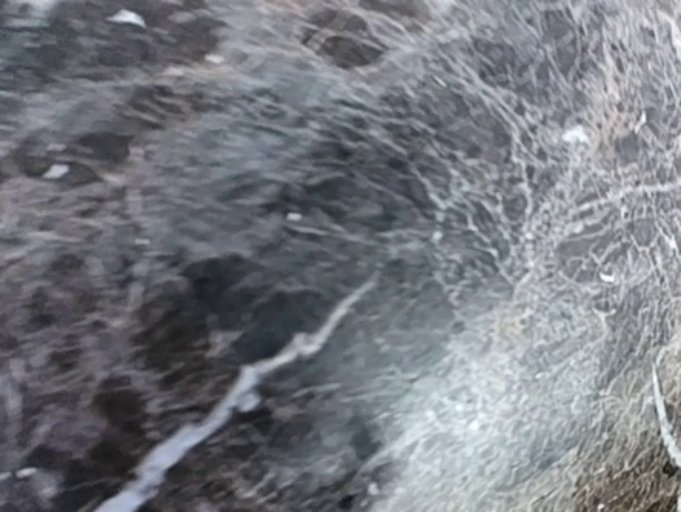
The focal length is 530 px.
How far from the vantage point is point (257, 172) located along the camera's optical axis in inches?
4.23

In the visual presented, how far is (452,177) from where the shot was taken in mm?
120

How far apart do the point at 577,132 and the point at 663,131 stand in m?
0.04

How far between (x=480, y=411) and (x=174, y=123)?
96mm

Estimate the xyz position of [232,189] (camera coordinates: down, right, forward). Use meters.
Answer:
(-0.013, -0.022, 0.106)

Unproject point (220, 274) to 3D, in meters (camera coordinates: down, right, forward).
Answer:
(0.004, -0.024, 0.105)

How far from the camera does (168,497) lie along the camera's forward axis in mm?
101

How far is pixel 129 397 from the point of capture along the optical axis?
3.91 inches

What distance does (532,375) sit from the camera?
0.13 metres

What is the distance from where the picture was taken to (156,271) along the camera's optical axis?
0.10 m

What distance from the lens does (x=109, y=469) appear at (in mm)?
97

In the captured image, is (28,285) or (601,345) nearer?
(28,285)

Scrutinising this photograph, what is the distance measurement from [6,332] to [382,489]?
89mm

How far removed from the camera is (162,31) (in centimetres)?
10.2

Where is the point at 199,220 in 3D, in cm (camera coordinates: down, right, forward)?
(-0.7, -2.9, 10.4)

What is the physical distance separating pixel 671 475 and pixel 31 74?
215mm

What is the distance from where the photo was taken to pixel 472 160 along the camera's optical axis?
0.399 ft

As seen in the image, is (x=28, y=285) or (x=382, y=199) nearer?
(x=28, y=285)

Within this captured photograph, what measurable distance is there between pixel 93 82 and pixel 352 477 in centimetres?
10.2

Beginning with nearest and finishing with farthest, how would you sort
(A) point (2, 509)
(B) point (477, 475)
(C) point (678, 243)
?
1. (A) point (2, 509)
2. (B) point (477, 475)
3. (C) point (678, 243)

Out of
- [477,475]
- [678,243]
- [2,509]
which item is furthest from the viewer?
[678,243]

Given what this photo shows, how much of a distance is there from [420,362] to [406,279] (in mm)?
19

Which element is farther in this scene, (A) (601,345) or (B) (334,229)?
(A) (601,345)
